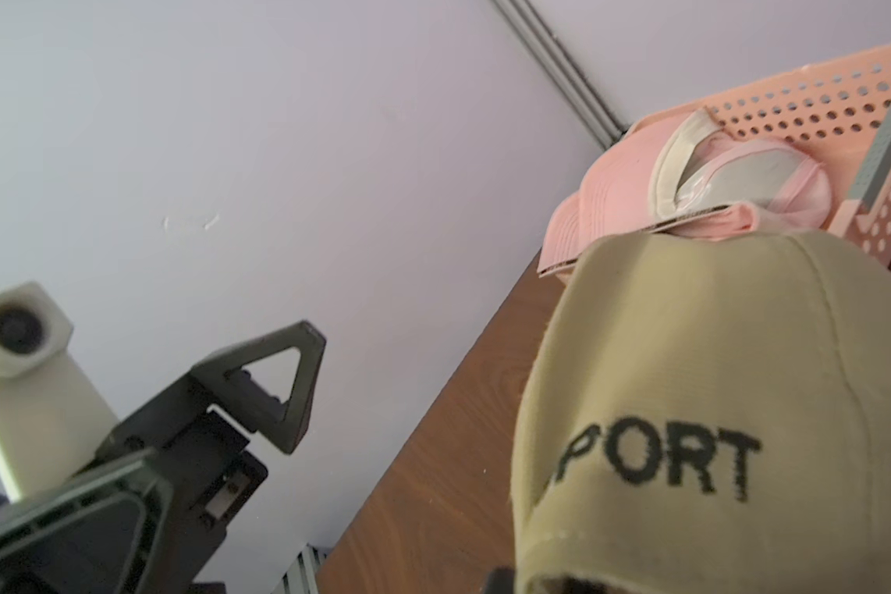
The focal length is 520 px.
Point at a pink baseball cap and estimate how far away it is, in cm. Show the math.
Position in the image: (697, 184)
Opposite edges: (561, 202), (811, 158)
Apparent size = sqrt((811 - 561)**2 + (202 - 158)**2) = 254 px
True size ~ 22.6 cm
Depth = focal length * true size / apparent size = 520 * 22.6 / 254 = 46.3 cm
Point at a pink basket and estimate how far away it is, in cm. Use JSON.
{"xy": [853, 109], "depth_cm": 43.4}
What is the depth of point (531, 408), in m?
0.094
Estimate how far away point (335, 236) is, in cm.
66.7
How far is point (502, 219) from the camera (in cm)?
77.2
